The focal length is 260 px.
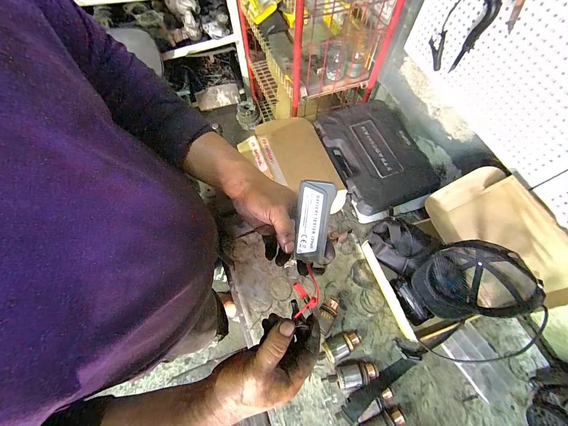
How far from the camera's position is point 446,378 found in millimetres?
632

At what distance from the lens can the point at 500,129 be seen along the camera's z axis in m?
0.571

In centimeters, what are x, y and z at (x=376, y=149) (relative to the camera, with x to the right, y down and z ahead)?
(29.4, -20.1, 80.7)

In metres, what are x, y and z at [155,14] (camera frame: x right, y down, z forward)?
(-0.587, -0.905, 1.166)

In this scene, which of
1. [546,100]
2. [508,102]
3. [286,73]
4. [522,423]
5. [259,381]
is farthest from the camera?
[286,73]

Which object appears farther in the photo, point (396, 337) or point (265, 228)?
point (396, 337)

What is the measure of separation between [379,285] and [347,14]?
2.977ft

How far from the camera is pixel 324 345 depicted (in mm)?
641

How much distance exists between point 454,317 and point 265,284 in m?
0.479

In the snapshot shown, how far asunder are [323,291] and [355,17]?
90.5 centimetres

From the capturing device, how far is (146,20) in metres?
1.162

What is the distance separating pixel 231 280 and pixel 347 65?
0.787 m

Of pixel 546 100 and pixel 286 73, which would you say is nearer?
pixel 546 100

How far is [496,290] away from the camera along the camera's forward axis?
0.627 metres

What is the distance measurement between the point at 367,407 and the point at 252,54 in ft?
5.146

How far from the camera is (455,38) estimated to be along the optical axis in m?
0.588

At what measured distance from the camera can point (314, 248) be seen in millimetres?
343

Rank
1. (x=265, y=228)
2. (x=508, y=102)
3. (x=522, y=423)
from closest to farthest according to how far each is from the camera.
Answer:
1. (x=265, y=228)
2. (x=508, y=102)
3. (x=522, y=423)

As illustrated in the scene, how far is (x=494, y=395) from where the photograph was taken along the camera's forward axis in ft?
1.990

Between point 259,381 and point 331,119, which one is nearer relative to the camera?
point 259,381

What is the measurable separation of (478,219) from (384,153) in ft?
1.014

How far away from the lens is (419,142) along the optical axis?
2.810 ft

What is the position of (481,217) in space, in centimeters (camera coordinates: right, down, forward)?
(49.7, 1.2, 64.2)
